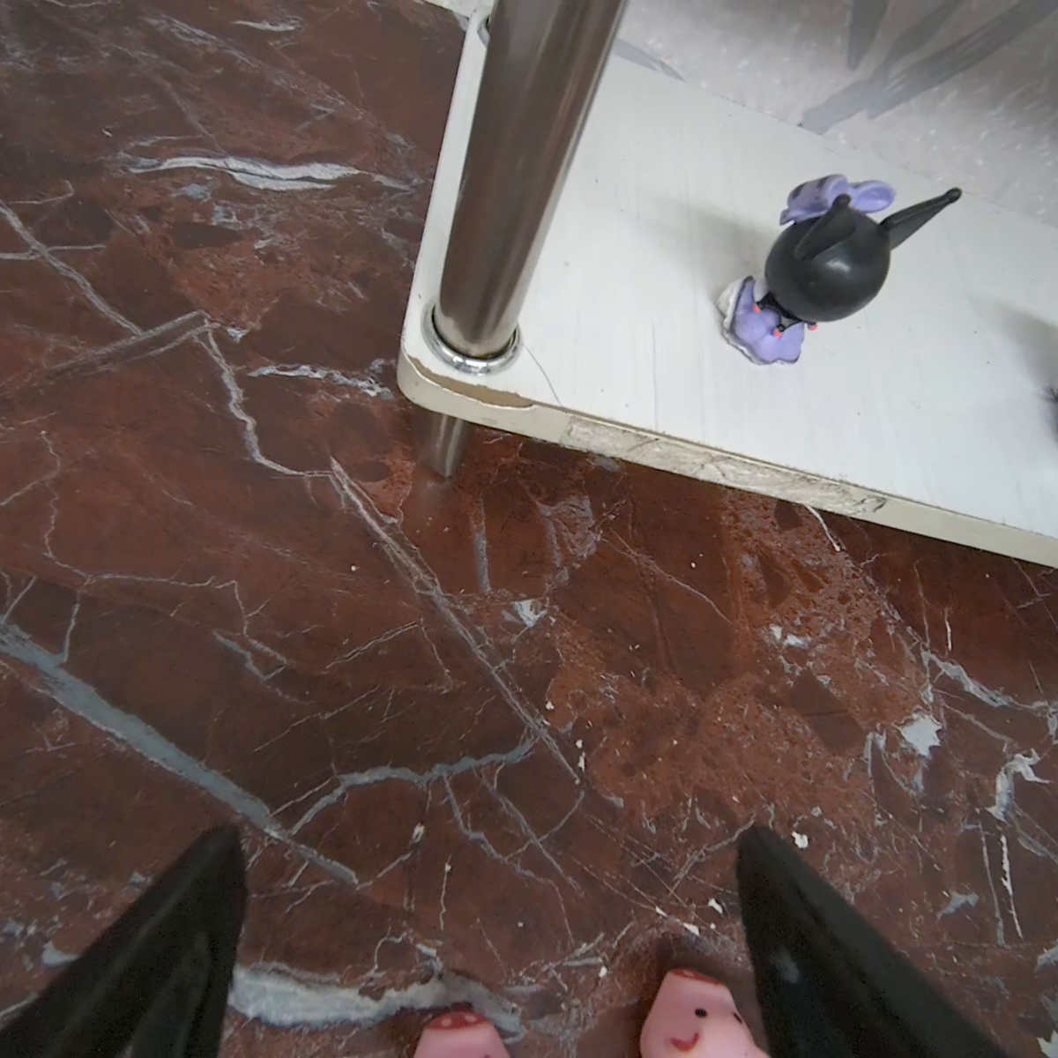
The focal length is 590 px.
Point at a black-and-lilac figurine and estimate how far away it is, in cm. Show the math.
Location: (827, 262)
Opposite edges: (783, 214), (877, 294)
Apparent size = √((877 − 783)² + (294 − 214)²) = 123 px
True size ≈ 3.7 cm
Depth = focal length × true size / apparent size = 590 × 3.7 / 123 = 17.7 cm
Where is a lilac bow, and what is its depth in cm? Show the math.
Location: (815, 196)
Opposite edges: (787, 202), (891, 187)
Apparent size = √((891 − 787)² + (202 − 187)²) = 105 px
True size ≈ 3.2 cm
Depth = focal length × true size / apparent size = 590 × 3.2 / 105 = 18.0 cm
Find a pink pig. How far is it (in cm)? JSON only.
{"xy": [691, 1026], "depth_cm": 16.0}
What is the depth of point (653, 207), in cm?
23.4
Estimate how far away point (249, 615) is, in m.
0.20
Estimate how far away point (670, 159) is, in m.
0.25
